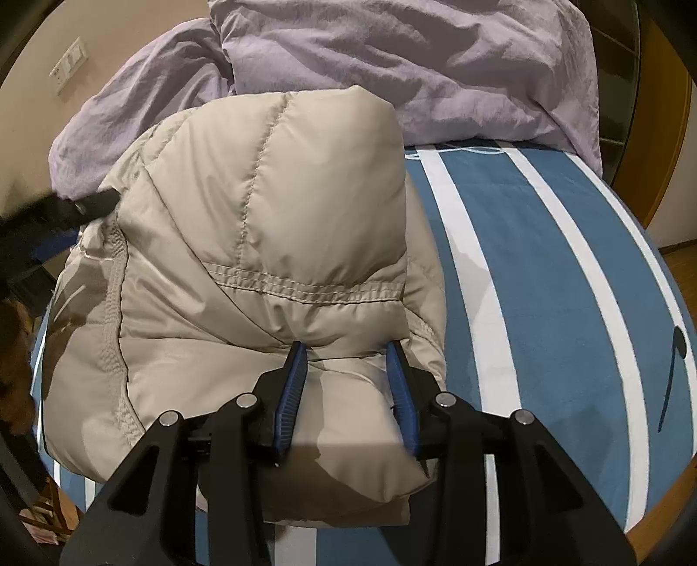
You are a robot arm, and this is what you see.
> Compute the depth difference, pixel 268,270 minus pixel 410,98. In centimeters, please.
-16.8 cm
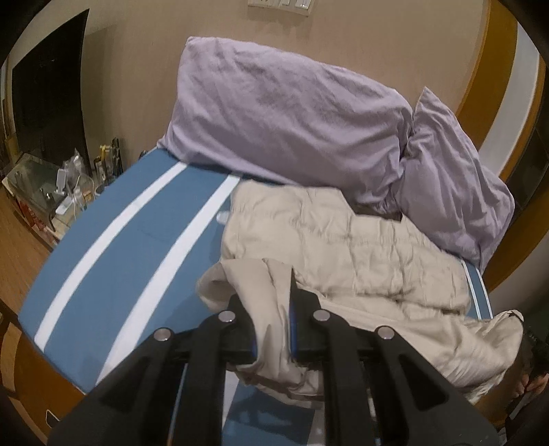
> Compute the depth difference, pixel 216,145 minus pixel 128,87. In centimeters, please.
-7.4 cm
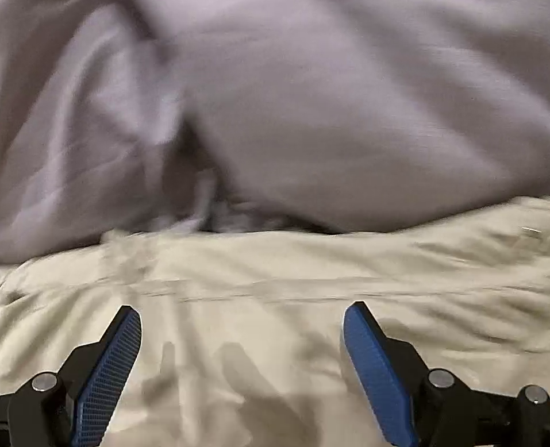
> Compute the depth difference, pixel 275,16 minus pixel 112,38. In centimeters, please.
-5.6 cm
